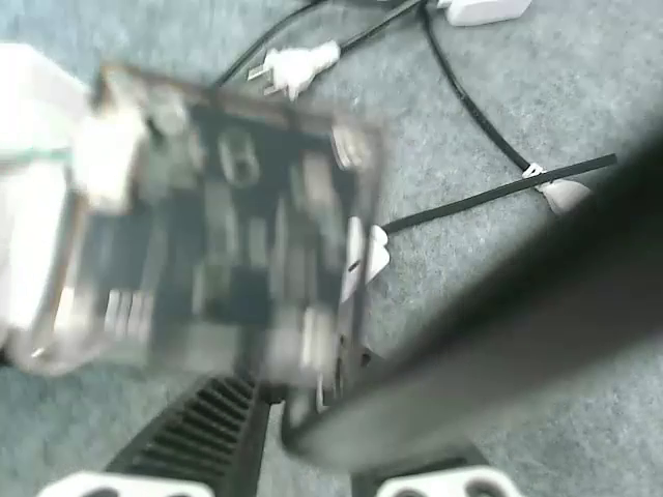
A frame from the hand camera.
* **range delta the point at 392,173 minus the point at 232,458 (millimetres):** 157
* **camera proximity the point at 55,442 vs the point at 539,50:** point at 55,442
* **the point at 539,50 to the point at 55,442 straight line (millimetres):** 307
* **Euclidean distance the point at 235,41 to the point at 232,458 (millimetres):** 219
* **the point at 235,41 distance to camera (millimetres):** 245
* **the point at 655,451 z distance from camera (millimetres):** 224
